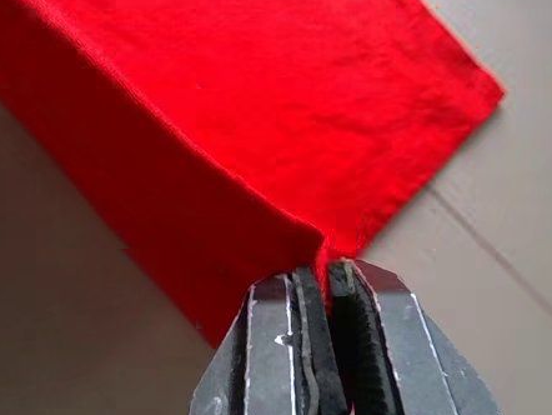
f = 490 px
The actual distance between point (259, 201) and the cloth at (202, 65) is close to one hundred sixty millimetres.
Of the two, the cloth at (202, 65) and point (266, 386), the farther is the cloth at (202, 65).
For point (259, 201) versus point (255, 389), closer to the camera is point (255, 389).
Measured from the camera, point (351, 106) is two hundred fifty-six millimetres away.
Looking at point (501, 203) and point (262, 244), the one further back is point (501, 203).
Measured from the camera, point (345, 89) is two hundred sixty millimetres away.
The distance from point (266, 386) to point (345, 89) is two hundred twenty millimetres.
